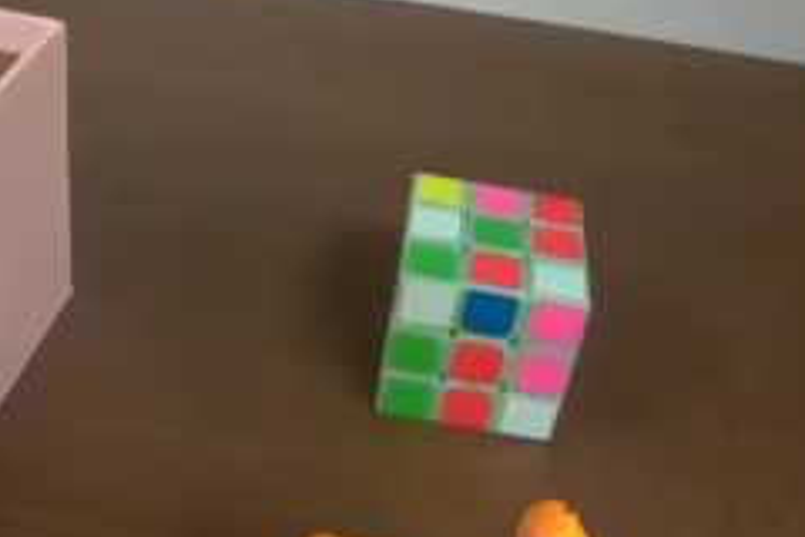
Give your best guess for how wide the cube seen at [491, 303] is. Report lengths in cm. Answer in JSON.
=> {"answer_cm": 5.5}
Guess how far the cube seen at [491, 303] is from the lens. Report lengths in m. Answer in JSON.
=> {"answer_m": 0.315}
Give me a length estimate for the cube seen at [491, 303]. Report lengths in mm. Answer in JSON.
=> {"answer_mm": 77}
